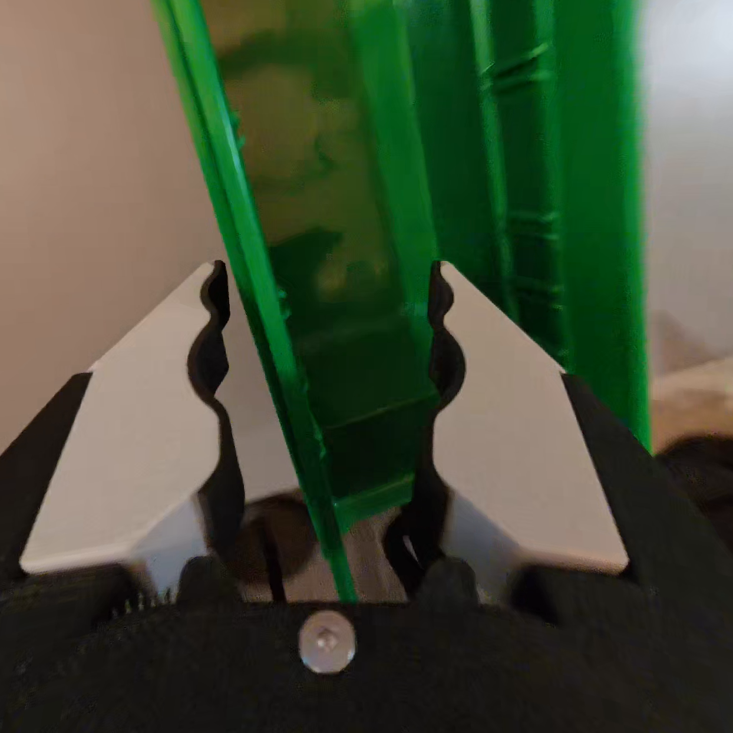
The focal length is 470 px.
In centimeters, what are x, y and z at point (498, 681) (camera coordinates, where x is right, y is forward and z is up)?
(1.3, 5.2, -3.1)

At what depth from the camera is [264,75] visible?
16.2 centimetres

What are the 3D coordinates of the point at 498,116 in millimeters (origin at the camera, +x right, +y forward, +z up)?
(44, 156, 86)

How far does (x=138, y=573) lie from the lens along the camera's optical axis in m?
0.063

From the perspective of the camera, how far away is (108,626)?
0.053 m

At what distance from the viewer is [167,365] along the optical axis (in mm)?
92

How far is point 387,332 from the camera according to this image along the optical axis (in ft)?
0.705

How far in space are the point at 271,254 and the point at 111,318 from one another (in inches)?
5.32

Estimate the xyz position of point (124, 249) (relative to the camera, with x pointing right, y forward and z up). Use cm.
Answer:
(-13.8, 25.2, 6.8)

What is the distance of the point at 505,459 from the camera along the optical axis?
0.079 meters

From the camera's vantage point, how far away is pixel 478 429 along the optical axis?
0.276 ft

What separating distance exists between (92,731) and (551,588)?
2.05 inches

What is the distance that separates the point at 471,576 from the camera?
0.065 m

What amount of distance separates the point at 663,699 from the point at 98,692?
57mm

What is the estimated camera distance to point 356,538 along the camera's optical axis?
0.423 m
